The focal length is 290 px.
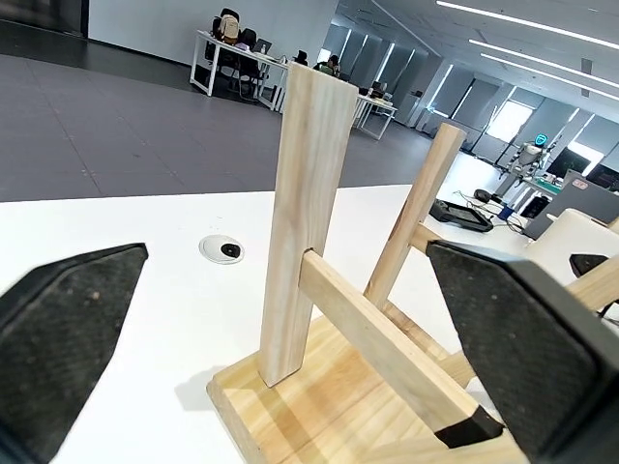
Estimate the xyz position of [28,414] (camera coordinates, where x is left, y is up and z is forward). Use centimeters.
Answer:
(5.6, -3.5, 5.8)

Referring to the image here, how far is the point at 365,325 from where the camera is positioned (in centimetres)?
15.1

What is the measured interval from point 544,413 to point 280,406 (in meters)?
0.185

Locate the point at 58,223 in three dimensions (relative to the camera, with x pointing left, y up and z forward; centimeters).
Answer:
(26.2, 1.8, 31.2)

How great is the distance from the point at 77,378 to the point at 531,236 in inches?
45.59

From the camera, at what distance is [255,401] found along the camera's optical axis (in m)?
0.209

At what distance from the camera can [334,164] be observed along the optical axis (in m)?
0.150

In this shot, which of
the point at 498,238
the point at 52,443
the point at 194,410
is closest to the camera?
the point at 52,443

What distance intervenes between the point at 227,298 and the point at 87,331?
0.246 meters

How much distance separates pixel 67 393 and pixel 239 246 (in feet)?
1.082

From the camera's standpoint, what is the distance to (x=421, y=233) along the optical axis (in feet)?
0.836

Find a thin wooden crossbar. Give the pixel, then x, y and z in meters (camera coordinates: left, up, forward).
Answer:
[377, 338], at (-0.037, -0.049, 0.147)

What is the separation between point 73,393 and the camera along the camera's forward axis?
0.070 metres

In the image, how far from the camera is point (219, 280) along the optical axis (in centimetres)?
33.2

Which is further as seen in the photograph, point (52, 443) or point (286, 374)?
point (286, 374)

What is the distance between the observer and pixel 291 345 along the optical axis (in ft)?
0.672

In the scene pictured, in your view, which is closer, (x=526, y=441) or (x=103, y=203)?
(x=526, y=441)

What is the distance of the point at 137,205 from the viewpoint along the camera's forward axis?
0.389 metres
